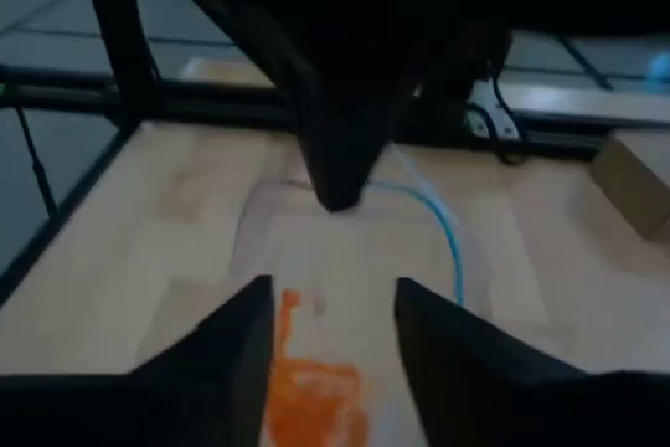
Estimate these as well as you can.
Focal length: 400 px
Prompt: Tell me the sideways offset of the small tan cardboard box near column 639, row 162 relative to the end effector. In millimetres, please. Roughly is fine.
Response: right 318

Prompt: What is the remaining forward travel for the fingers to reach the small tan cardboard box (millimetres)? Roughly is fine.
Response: 278

